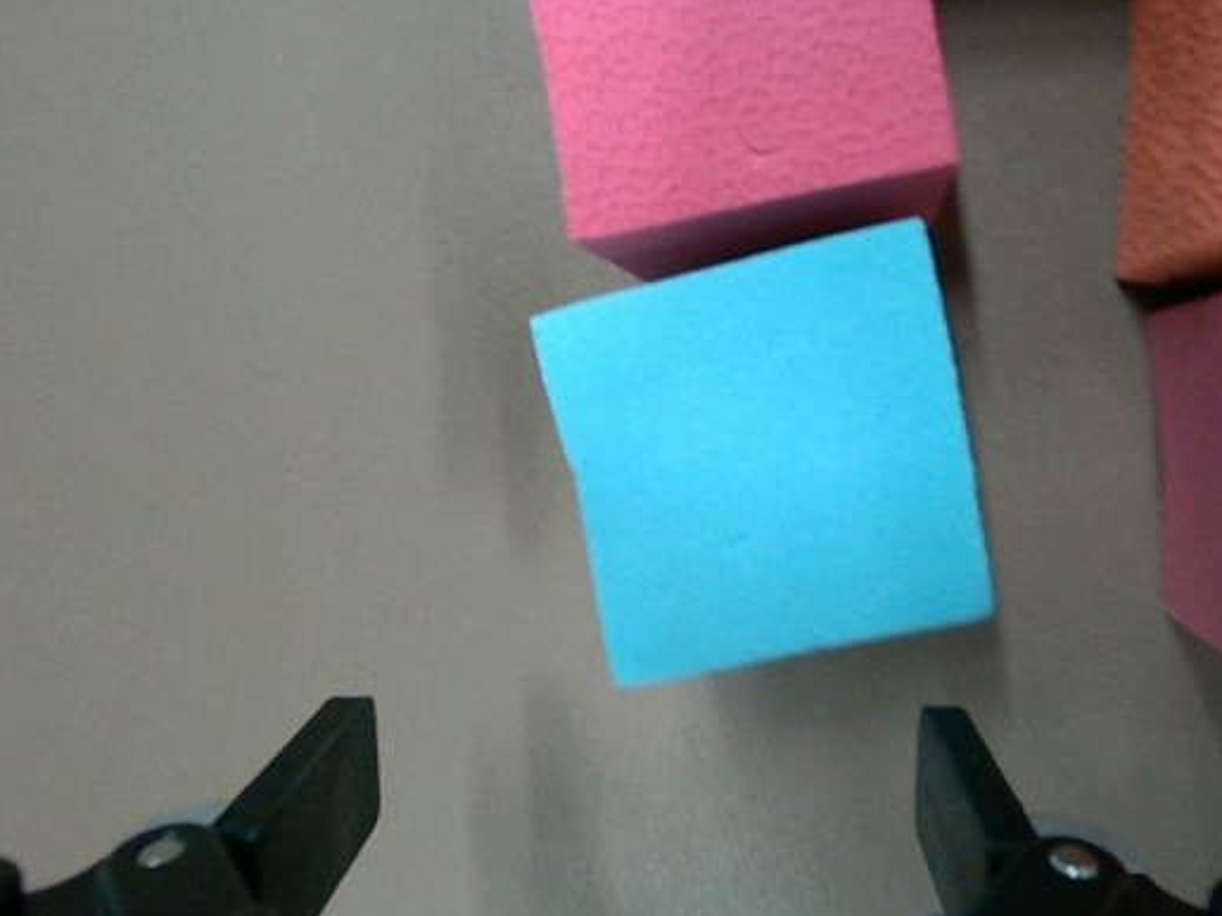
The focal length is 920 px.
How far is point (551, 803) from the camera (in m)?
0.205
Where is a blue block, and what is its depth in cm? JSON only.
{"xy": [760, 414], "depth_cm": 13.7}
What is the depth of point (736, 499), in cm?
13.8
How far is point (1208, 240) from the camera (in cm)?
13.5
